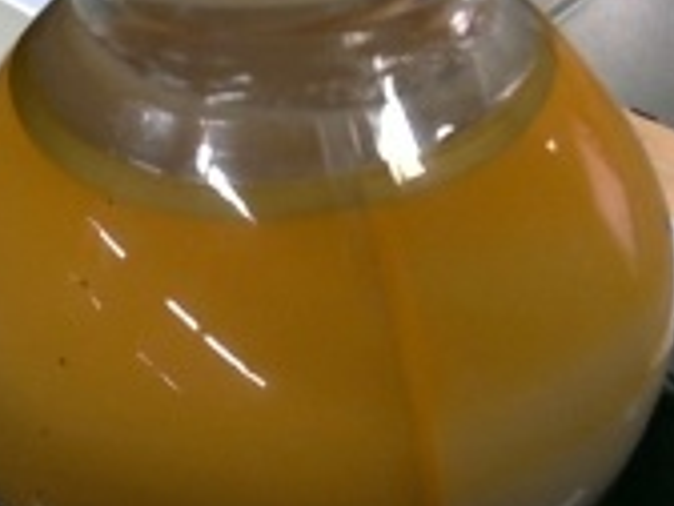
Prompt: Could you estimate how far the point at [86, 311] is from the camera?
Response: 58 mm

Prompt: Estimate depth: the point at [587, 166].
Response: 68 mm

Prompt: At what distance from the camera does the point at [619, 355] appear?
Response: 67 mm

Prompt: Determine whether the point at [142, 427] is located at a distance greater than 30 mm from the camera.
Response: yes

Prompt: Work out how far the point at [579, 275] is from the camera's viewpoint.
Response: 65 mm

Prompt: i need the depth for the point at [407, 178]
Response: 60 mm

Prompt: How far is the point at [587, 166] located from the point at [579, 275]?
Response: 9 mm

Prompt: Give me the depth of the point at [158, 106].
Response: 60 mm

